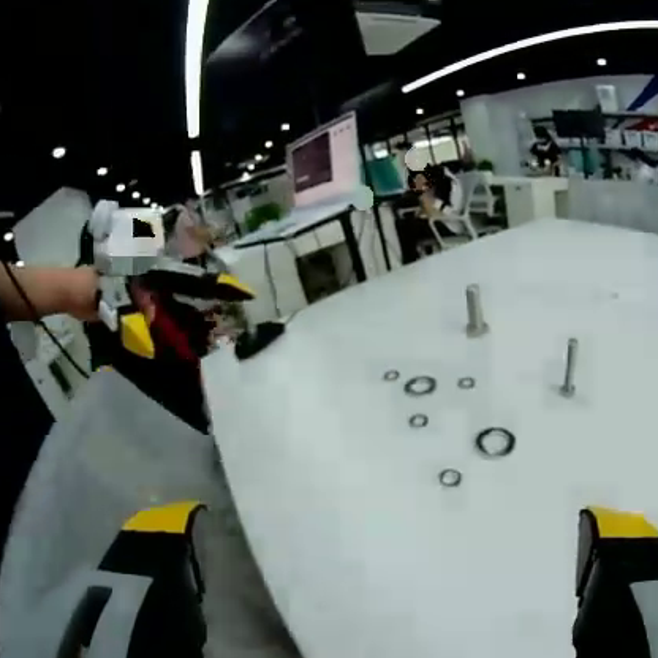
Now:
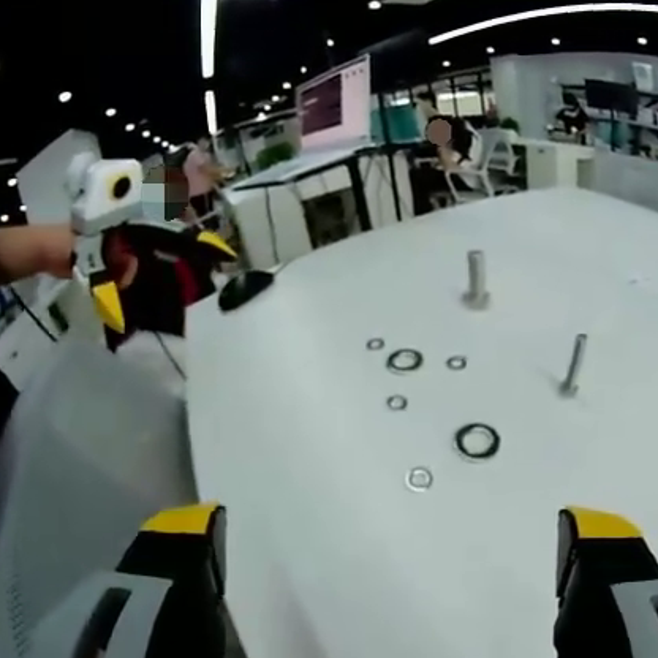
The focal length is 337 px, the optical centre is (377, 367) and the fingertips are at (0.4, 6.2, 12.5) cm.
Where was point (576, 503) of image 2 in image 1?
[596, 503]
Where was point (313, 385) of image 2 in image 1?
[338, 415]
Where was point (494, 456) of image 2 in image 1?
[511, 453]
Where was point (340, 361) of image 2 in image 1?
[358, 393]
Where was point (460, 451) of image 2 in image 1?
[481, 452]
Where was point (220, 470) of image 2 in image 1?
[256, 496]
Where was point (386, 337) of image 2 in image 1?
[400, 369]
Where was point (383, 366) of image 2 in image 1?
[401, 392]
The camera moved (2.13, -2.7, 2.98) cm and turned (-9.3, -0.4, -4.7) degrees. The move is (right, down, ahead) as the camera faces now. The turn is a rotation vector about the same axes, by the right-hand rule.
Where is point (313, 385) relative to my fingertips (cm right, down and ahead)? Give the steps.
In image 1: (338, 415)
Lens distortion: small
Corrected for the turn = (338, 415) rotated by (9.3, 0.4, 4.7) degrees = (339, 357)
Disparity in y = 357 − 385 = -28 px
Pixels from centre = 357 − 367 = -10 px
Depth = (focal length × move down − pixels from centre × move ahead) ÷ disparity = (337 × (-2.7) − (-10) × 2.98) ÷ (-28) = (-909.9 − (-29.8)) ÷ (-28) = -880.1 ÷ (-28) = 31.4 cm
Right of the camera = (x − centre x) × depth ÷ focal length = (313 − 377) × 31.4 ÷ 337 = -6.0 cm
Down from the camera = (y − centre y) × depth ÷ focal length = (385 − 367) × 31.4 ÷ 337 = 1.7 cm
Offset = (right, down, depth) − fingertips = (-6.0, 1.7, 31.4) − (0.4, 6.2, 12.5) = (-6.4, -4.5, 18.9) cm
Is that point where the fingertips would close? no
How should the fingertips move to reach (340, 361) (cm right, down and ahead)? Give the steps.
In image 1: (358, 393)
Lens distortion: small
Corrected for the turn = (358, 393) rotated by (9.3, 0.4, 4.7) degrees = (361, 337)
Disparity in y = 337 − 361 = -24 px
Pixels from centre = 337 − 367 = -30 px
Depth = (focal length × move down − pixels from centre × move ahead) ÷ disparity = (337 × (-2.7) − (-30) × 2.98) ÷ (-24) = (-909.9 − (-89.4)) ÷ (-24) = -820.5 ÷ (-24) = 34.2 cm
Right of the camera = (x − centre x) × depth ÷ focal length = (340 − 377) × 34.2 ÷ 337 = -3.8 cm
Down from the camera = (y − centre y) × depth ÷ focal length = (361 − 367) × 34.2 ÷ 337 = -0.6 cm
Offset = (right, down, depth) − fingertips = (-3.8, -0.6, 34.2) − (0.4, 6.2, 12.5) = (-4.2, -6.8, 21.7) cm
Is that point where the fingertips would close? no
